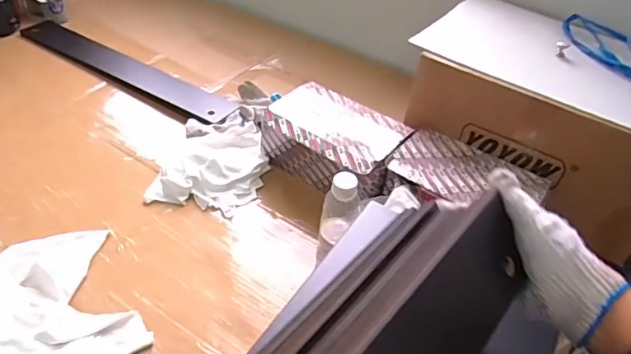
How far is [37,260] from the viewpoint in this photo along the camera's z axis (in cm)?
71.6

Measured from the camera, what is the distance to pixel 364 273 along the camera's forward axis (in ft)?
1.325

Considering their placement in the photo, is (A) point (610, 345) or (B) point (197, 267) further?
(B) point (197, 267)

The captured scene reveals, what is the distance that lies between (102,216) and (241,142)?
0.281 m

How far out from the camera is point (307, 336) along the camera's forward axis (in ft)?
1.119

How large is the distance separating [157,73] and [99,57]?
0.167 metres

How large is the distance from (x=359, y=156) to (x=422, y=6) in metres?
0.722

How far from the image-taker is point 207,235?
80.0 cm

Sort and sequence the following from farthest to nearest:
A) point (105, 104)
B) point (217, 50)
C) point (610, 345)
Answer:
point (217, 50), point (105, 104), point (610, 345)

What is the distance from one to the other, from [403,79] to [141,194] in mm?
618

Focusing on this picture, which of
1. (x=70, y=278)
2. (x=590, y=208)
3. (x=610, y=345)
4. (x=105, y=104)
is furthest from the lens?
(x=105, y=104)

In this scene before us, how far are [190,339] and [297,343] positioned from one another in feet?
1.233

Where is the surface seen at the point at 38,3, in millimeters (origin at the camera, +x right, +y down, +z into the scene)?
(-705, -441, 1269)

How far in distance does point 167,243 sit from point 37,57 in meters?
0.672

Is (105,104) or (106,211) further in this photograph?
(105,104)

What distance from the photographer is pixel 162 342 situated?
2.161 ft

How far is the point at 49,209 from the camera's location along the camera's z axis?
2.679 feet

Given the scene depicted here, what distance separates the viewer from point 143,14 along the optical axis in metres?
1.461

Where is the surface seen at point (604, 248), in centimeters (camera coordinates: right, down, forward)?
(48.5, 12.0, 83.7)

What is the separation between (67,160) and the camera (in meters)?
0.903

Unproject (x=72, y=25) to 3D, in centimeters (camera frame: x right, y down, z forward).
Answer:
(-65.8, -41.0, 135.3)

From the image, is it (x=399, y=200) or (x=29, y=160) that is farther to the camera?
(x=29, y=160)

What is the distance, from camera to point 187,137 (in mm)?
965
